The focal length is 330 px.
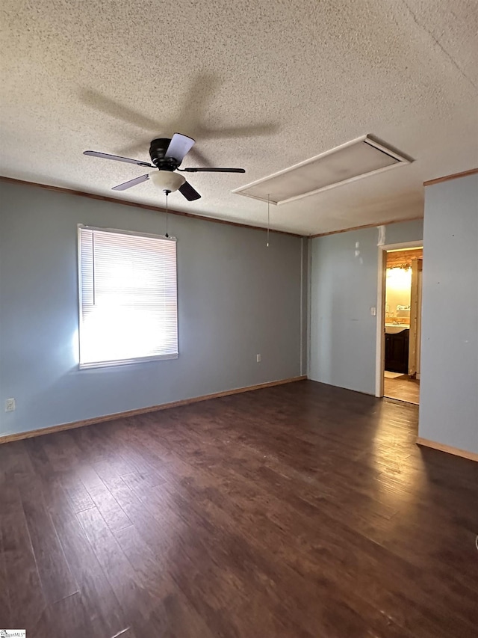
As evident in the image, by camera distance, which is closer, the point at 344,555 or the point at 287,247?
the point at 344,555

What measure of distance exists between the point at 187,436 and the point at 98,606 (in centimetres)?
192

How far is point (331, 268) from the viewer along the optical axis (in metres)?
5.47

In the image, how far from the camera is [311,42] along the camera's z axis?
1.45m

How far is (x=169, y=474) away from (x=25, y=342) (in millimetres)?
1999

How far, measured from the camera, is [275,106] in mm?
1927

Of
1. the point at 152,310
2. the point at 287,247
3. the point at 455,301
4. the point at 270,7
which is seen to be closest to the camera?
the point at 270,7

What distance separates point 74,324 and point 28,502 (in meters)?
1.80

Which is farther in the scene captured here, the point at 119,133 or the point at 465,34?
the point at 119,133

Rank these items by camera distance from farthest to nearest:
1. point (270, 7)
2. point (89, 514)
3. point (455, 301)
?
point (455, 301)
point (89, 514)
point (270, 7)

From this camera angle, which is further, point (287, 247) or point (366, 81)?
point (287, 247)

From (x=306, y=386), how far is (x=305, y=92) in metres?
4.41

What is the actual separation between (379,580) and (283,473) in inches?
42.3

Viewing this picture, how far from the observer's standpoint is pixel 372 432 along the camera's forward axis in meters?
3.47

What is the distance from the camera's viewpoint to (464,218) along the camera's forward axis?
9.41 feet

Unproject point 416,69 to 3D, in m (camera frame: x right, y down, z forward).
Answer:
(0.87, -1.21, 1.61)

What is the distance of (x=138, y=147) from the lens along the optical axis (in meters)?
2.45

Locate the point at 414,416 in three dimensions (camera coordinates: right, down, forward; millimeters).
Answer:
(2100, 1164, 3947)

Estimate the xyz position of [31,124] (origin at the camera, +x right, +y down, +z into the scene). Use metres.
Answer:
(-1.35, -1.26, 2.14)

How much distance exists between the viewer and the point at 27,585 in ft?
5.23

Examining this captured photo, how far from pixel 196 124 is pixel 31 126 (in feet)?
3.60

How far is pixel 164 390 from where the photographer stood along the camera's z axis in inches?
169

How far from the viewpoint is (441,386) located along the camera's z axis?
304 centimetres
